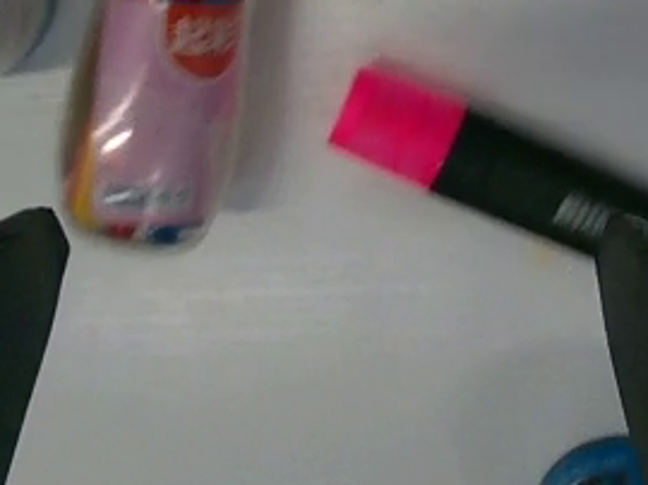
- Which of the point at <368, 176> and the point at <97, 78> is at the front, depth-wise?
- The point at <97, 78>
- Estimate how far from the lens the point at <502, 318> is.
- 11.4 in
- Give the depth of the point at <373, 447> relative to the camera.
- 12.5 in
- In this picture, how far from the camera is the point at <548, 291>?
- 11.2 in
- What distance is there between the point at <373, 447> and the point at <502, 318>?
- 2.5 in
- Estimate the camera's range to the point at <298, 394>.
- 12.4 in
